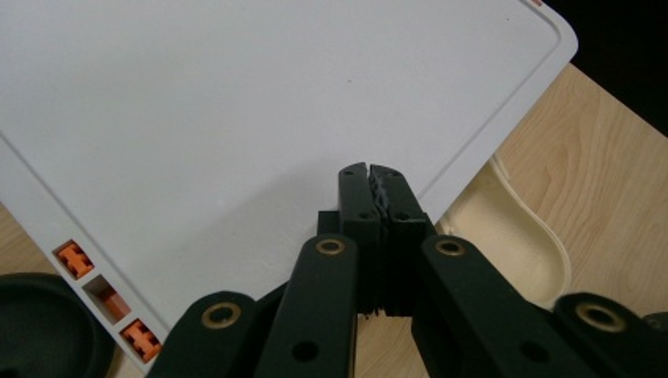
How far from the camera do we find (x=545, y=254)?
0.326m

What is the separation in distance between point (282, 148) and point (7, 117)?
8.3 cm

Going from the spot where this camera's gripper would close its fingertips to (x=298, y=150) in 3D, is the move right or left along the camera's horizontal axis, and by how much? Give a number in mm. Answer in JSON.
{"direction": "left", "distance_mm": 22}

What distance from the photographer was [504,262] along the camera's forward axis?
1.024 ft

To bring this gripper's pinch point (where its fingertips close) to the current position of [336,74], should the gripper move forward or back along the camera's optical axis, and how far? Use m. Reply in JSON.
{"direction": "forward", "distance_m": 0.027}

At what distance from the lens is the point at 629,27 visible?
0.442m

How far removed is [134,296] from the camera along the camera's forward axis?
8.8 centimetres

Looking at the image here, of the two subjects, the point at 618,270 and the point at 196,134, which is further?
the point at 618,270

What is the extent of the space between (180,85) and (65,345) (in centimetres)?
18.6

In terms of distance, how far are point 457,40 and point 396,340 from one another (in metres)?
0.212

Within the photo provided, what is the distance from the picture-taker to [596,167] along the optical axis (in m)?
0.395

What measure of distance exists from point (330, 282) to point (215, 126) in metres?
0.079

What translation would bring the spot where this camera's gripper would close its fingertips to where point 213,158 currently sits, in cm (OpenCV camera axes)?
(-5.0, -1.2, 0.1)

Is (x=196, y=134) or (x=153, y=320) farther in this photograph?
(x=196, y=134)

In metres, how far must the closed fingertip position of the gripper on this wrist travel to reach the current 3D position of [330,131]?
0.030

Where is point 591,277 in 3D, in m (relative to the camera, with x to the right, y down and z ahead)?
(0.248, 0.086, 0.326)

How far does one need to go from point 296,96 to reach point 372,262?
0.253ft

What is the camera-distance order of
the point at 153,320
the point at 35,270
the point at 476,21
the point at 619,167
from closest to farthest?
the point at 153,320
the point at 476,21
the point at 35,270
the point at 619,167

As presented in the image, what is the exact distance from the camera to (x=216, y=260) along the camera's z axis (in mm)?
99

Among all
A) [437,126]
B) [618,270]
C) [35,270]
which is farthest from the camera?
[618,270]

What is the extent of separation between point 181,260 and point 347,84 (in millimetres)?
89

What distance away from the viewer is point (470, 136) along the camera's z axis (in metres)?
0.137

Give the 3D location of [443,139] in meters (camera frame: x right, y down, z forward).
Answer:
(0.043, -0.020, 0.134)

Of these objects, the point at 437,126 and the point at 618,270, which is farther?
the point at 618,270

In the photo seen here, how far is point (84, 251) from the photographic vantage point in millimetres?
91

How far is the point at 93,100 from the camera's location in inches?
4.39

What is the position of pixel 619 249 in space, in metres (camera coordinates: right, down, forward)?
(0.295, 0.062, 0.350)
